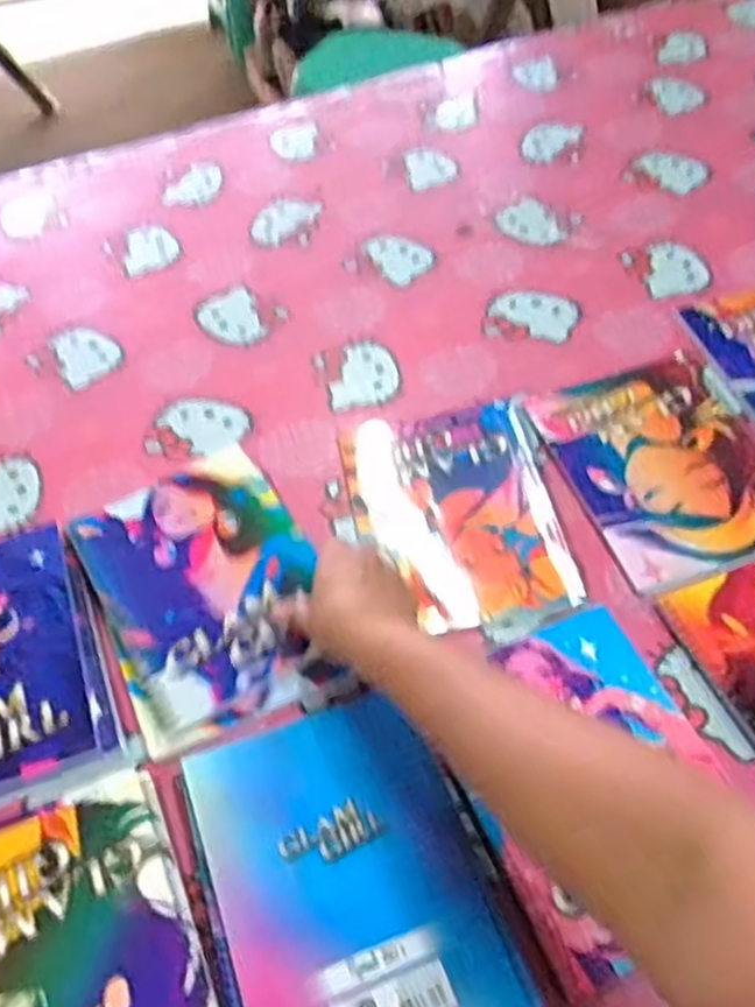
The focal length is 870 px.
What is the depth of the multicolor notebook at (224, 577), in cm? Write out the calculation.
Edges: (214, 453), (312, 708)
True span ≈ 19.6 cm
Apparent span = sqrt((312 - 214)^2 + (708 - 453)^2) = 273 px
Distance from the camera = focal length * true span / apparent span = 870 * 19.6 / 273 = 62.5 cm
